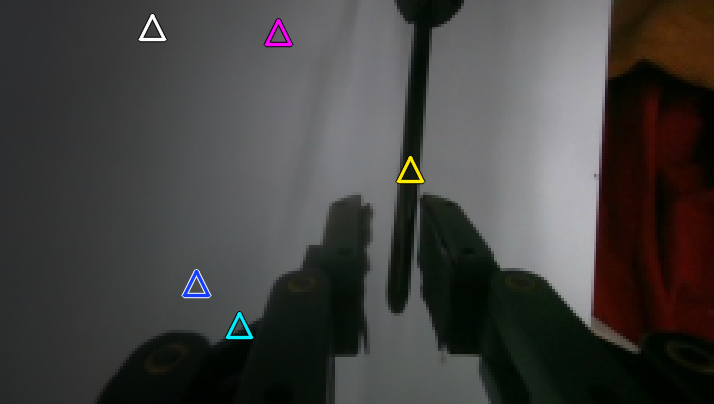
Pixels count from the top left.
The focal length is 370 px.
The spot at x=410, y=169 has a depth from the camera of 86 millimeters.
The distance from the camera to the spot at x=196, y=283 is 140 millimeters.
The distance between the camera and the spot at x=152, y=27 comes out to 151 millimeters.
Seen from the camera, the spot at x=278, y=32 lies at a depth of 158 millimeters.
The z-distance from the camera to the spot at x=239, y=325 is 140 millimeters.
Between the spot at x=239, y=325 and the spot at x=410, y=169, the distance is 96 millimeters.
